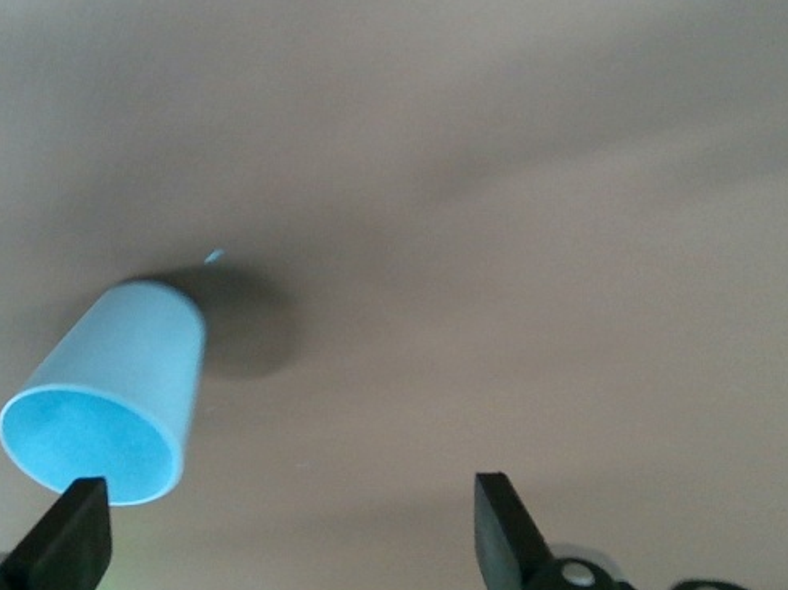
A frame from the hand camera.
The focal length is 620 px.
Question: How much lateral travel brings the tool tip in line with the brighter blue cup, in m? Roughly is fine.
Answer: Estimate: 0.09 m to the left.

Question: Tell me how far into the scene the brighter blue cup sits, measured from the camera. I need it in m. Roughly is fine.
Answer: It's about 0.28 m away.

